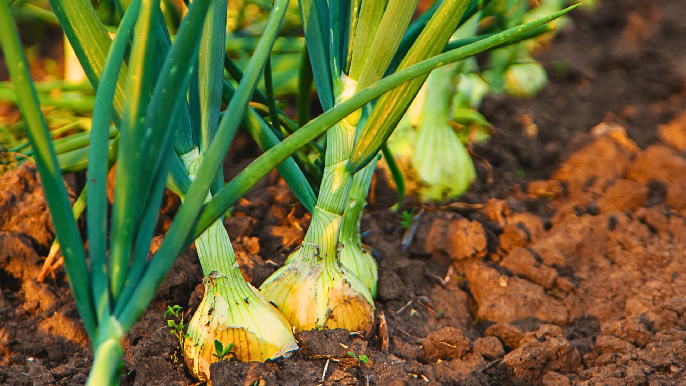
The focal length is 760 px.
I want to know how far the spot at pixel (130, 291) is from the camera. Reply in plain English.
Roughly 417 mm.

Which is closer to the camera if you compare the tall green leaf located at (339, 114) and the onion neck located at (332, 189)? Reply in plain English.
Pretty sure it's the tall green leaf.

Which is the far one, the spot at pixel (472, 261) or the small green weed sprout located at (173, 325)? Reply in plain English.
It would be the spot at pixel (472, 261).

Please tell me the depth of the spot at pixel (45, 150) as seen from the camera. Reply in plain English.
Approximately 399 mm.

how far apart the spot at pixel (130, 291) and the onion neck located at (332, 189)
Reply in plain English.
Looks like 189 mm.

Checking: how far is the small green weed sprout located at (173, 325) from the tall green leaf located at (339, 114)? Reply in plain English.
About 209 mm.

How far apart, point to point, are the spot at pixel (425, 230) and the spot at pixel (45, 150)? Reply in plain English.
The distance is about 425 mm.

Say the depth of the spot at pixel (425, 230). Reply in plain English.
Maybe 747 mm.

